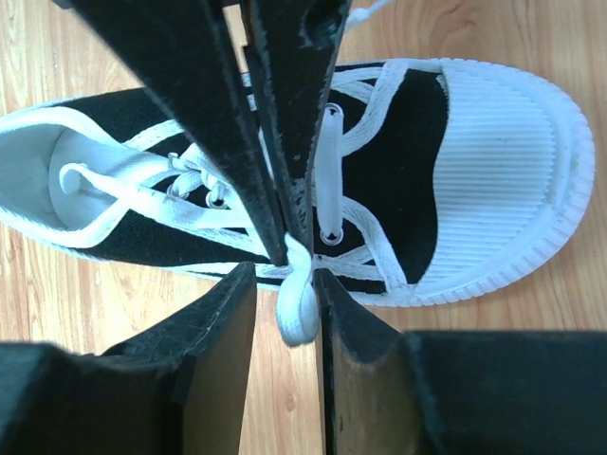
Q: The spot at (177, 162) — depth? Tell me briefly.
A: Looking through the camera, the spot at (177, 162) is about 15.4 centimeters away.
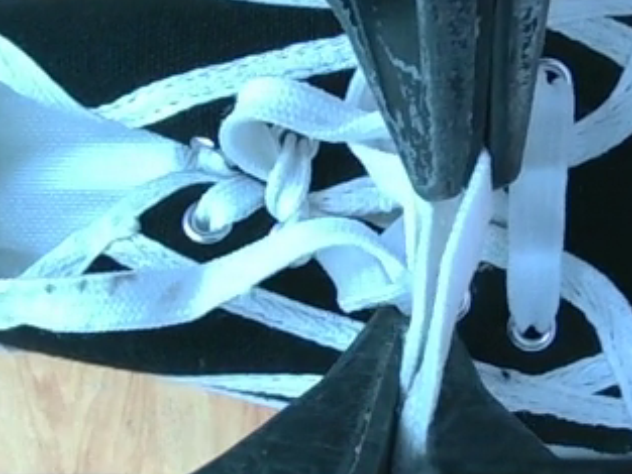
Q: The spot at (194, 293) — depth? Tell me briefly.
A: Looking through the camera, the spot at (194, 293) is about 15.1 centimeters away.
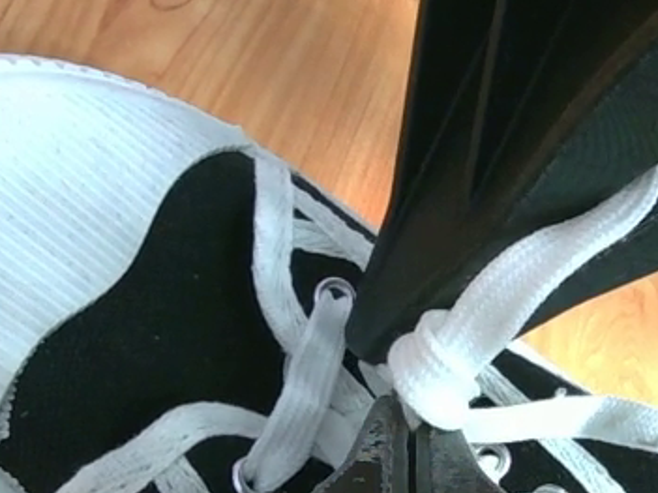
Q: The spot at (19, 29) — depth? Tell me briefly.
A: Looking through the camera, the spot at (19, 29) is about 19.0 centimeters away.
